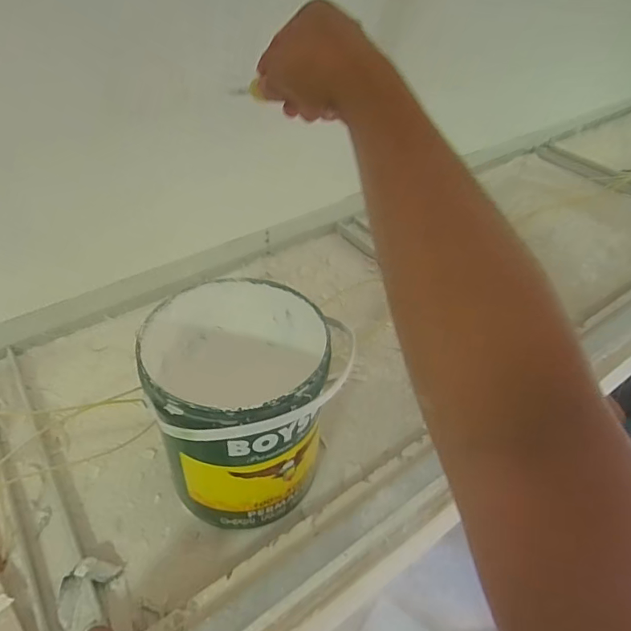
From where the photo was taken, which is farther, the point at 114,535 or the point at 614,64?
the point at 614,64

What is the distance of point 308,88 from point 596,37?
1142mm

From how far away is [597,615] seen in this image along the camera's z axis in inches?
7.92

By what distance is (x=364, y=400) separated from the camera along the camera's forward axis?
2.034ft

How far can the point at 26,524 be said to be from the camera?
0.50 metres

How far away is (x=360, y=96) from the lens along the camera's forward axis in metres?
0.30

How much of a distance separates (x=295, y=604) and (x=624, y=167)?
4.036 ft

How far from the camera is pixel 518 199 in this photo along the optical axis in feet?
3.52

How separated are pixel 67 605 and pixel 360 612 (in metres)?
2.25

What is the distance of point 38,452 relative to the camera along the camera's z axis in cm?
55.9

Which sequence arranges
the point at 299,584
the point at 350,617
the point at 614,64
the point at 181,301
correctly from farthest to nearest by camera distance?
the point at 350,617 > the point at 614,64 > the point at 181,301 > the point at 299,584

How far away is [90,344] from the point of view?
69.5 cm

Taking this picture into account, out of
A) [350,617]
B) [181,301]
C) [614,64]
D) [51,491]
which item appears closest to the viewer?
[181,301]

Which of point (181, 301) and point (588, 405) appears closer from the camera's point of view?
point (588, 405)

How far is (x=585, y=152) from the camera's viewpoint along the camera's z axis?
121.8cm

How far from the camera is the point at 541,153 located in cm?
122.7

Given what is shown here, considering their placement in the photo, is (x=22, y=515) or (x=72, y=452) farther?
(x=72, y=452)

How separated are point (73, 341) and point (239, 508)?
39.5cm

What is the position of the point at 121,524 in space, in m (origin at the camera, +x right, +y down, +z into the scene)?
(-0.205, 0.221, 0.506)

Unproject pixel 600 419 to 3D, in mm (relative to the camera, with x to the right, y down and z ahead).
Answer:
(129, 47, 217)

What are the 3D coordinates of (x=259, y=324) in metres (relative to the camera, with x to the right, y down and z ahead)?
(-0.062, 0.010, 0.529)

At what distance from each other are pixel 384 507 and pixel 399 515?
15 millimetres

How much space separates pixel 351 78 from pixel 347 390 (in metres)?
0.41
